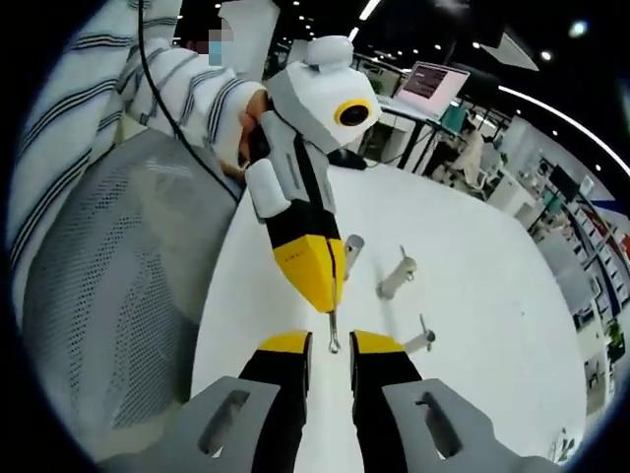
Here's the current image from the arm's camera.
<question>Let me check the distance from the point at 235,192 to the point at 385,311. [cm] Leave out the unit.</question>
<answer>28.6</answer>
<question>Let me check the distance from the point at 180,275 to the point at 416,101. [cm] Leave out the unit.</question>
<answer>89.5</answer>
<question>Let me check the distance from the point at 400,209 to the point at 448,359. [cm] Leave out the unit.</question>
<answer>30.4</answer>
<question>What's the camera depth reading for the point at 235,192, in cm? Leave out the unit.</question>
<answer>31.3</answer>
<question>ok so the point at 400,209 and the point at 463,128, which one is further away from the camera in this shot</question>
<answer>point at 463,128</answer>
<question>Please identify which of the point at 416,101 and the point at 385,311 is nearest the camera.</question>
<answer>point at 385,311</answer>
